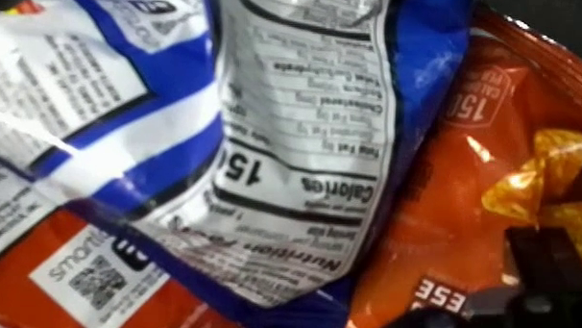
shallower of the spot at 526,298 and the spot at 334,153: The spot at 526,298
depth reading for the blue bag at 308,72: 16 centimeters
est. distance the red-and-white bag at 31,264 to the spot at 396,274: 9 centimeters
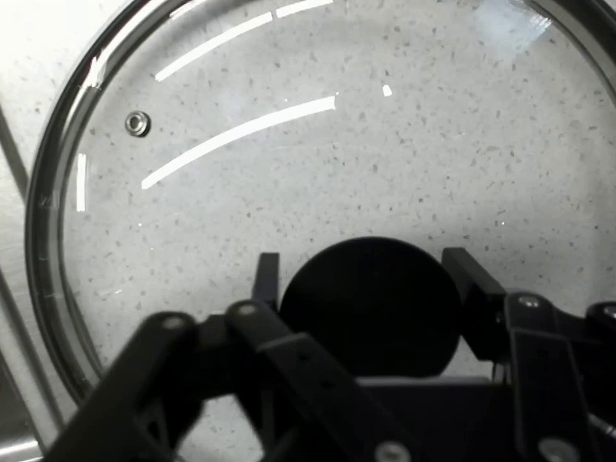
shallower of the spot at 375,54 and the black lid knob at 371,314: The black lid knob at 371,314
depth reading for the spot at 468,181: 23 centimeters
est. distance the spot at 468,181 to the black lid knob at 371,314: 11 centimeters
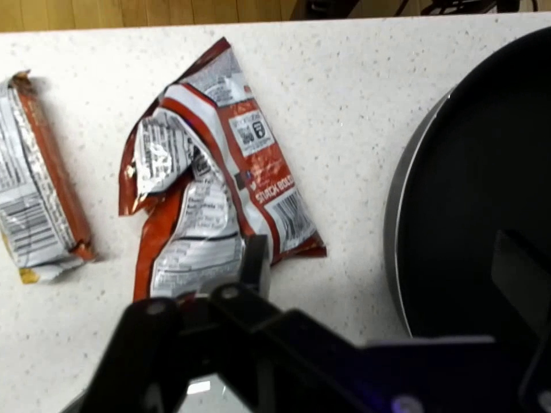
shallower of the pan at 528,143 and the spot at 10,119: The spot at 10,119
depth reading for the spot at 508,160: 31 centimeters
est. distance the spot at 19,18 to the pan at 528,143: 121 centimeters
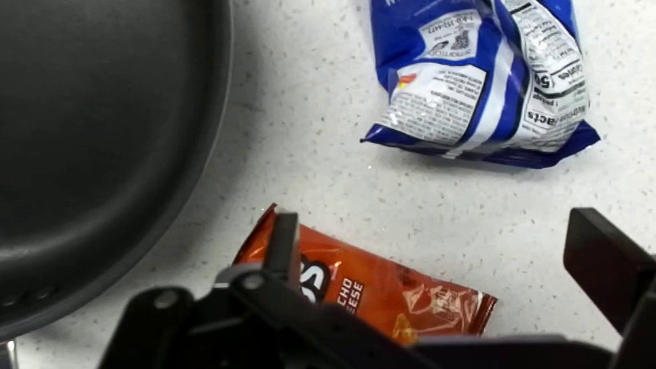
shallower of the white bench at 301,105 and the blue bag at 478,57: The blue bag
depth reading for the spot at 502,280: 30 centimeters
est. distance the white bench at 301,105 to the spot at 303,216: 6 centimeters
